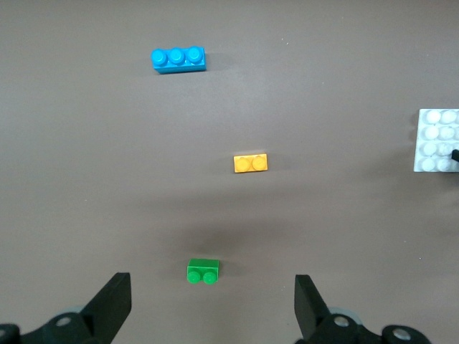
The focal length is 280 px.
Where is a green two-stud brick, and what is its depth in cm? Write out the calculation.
Position in the image: (202, 271)
Edge pixels: (186, 270), (218, 272)
Size in pixels = √((218 - 186)² + (272 - 270)²) = 32 px
Real size ≈ 6.5 cm
Depth = focal length × real size / size in pixels = 280 × 6.5 / 32 = 56.9 cm
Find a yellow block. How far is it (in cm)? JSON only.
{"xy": [250, 164], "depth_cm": 52.8}
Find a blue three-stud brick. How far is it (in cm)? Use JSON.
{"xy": [178, 59], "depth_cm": 48.6}
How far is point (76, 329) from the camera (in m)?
0.100
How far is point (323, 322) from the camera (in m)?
0.113
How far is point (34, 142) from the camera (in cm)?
55.8
